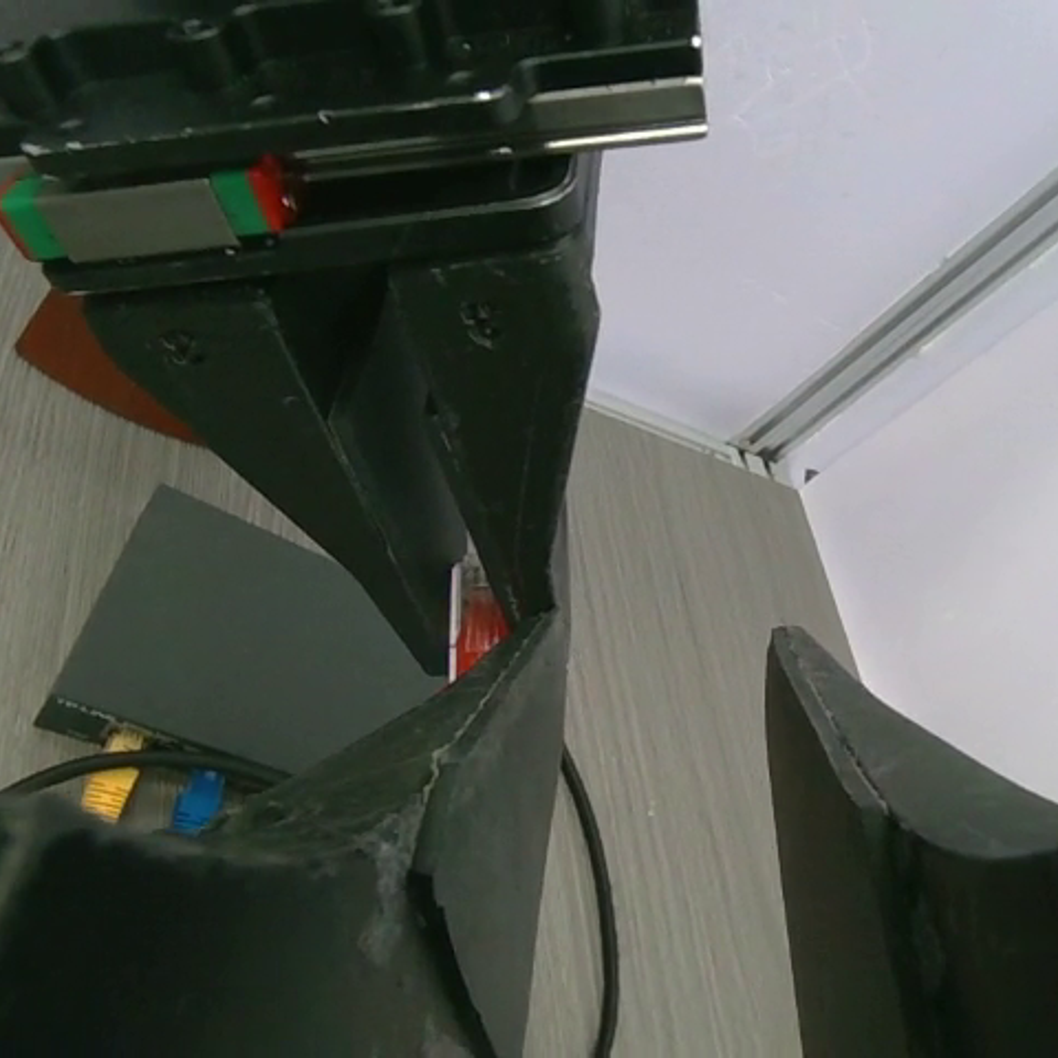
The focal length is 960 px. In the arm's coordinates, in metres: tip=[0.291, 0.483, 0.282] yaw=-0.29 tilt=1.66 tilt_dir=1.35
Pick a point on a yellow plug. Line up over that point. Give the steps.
Yellow plug: pixel (120, 783)
Going straight down, the gripper lands at: (95, 1055)
Gap right in the image ~ -0.029 m (as if seen from straight overhead; perspective puts the point's pixel right of the landing spot)
Gap up in the image ~ 0.074 m
Image right, in the arm's axes = (cos(yaw), sin(yaw)) = (cos(-0.29), sin(-0.29)) = (0.958, -0.286)
Image up, in the arm's axes = (-sin(yaw), cos(yaw)) = (0.286, 0.958)
Move = gap right * image right + gap up * image up = -0.029 * (0.958, -0.286) + 0.074 * (0.286, 0.958) = (-0.007, 0.079) m
Goal = tip + move = (0.291, 0.483) + (-0.007, 0.079) = (0.284, 0.562) m
Length of the move = sqrt((-0.007)**2 + 0.079**2) = 0.079 m
Lined up to begin with (within 0.02 m)? 0.079 >= 0.02, so no
